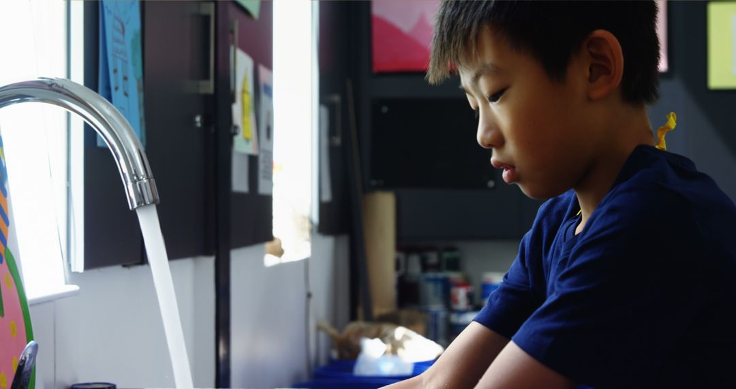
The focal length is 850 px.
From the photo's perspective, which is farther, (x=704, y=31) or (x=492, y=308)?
(x=704, y=31)

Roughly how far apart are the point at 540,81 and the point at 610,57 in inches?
2.5

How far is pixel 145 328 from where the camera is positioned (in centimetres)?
156

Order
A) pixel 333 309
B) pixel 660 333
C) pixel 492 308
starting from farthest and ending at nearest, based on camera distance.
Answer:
pixel 333 309, pixel 492 308, pixel 660 333

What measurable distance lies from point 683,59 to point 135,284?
303cm

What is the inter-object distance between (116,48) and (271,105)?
3.67 ft

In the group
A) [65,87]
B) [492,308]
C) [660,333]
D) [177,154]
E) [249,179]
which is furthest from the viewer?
[249,179]

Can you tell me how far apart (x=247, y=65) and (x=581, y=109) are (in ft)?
5.14

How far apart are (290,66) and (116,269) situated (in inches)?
66.9

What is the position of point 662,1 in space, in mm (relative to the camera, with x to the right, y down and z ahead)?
(1351, -886, 3898)

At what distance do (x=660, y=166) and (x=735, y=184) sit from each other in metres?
3.38

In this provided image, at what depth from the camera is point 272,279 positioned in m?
2.53

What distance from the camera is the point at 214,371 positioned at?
1.97 meters

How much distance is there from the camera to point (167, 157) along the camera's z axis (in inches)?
65.1

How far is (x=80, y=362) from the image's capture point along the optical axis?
1.28 meters

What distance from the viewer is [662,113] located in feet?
12.4

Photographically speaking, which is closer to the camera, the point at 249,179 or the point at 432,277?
the point at 249,179

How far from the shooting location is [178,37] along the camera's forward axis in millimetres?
1718

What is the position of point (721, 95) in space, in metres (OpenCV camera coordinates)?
(1.57, -0.44, 3.79)

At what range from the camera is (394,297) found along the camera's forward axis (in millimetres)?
3770

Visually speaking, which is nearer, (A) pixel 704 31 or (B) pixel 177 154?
(B) pixel 177 154

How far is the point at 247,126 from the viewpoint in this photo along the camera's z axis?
7.17ft

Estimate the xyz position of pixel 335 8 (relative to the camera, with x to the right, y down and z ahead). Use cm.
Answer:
(-14, -79, 361)
